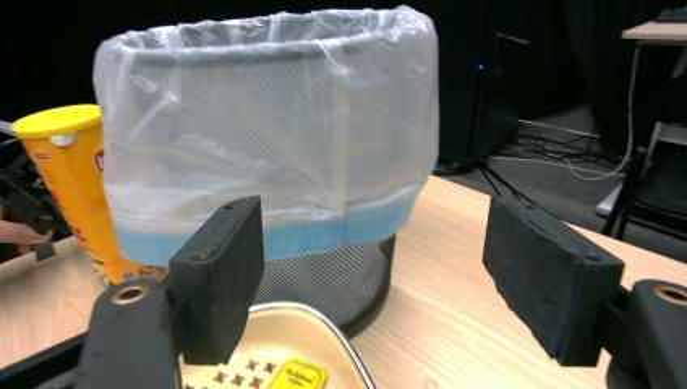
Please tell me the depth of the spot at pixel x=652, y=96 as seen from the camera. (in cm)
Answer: 161.1 centimetres
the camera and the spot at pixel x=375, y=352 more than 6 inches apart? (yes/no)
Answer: Yes
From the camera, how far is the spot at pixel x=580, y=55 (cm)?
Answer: 182.6 centimetres
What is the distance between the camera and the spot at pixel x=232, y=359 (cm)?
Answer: 21.4 centimetres
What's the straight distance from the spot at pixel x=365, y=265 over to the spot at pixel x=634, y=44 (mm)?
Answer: 2062 millimetres
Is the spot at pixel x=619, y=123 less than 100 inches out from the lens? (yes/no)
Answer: Yes
